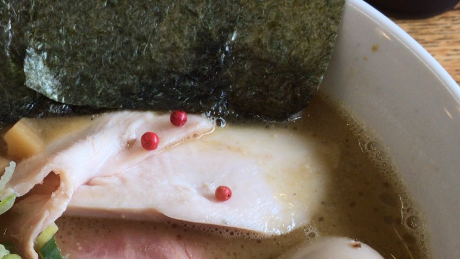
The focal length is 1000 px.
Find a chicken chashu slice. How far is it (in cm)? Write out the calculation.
Pixel: (168, 173)
Opposite edges: (13, 176), (332, 170)
Size in pixels = sqrt((332 - 13)^2 + (176 - 170)^2) = 319 px
True size ≈ 9.4 cm
Distance = focal length * true size / size in pixels = 1000 * 9.4 / 319 = 29.5 cm
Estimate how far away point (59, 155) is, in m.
0.284
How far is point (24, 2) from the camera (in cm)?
27.9
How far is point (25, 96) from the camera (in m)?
0.297
